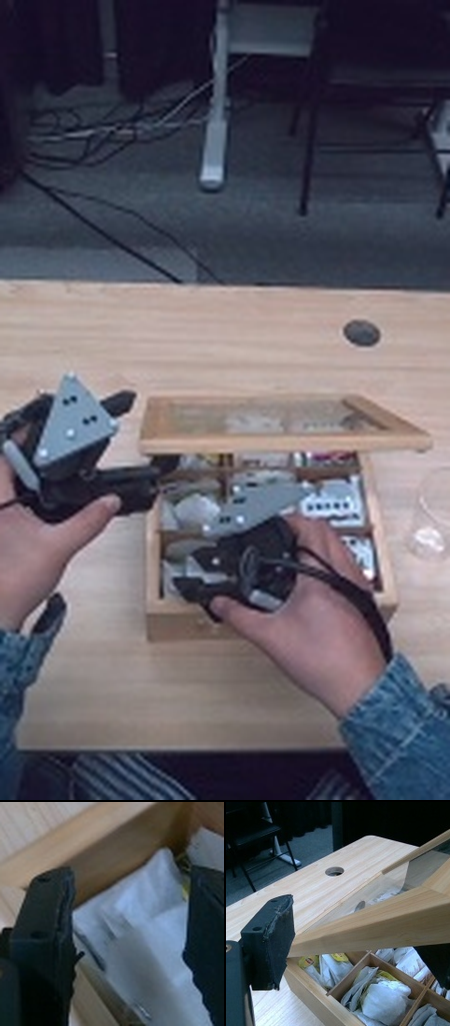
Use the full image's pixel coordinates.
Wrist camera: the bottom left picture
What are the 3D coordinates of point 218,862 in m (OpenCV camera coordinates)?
(0.036, -0.018, 0.144)

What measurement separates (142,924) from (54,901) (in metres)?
0.057

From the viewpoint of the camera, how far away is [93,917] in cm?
14.2

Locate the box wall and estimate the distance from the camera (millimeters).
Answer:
[93, 846], 127 millimeters

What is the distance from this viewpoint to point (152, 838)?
0.476ft

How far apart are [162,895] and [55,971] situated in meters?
0.083

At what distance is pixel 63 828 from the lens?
0.420ft

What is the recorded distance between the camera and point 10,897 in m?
0.121

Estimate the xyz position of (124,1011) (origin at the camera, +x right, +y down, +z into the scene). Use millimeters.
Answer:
(4, 29, 131)

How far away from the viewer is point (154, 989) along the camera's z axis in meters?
0.127

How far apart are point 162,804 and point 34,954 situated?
0.080 meters

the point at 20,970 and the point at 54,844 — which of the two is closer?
the point at 20,970

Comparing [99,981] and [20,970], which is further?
[99,981]

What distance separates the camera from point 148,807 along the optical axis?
5.13 inches

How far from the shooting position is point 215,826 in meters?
0.144

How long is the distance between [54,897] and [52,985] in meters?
0.020

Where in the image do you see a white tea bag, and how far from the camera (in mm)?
(142, 930), 135 mm

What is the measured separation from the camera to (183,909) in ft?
0.457
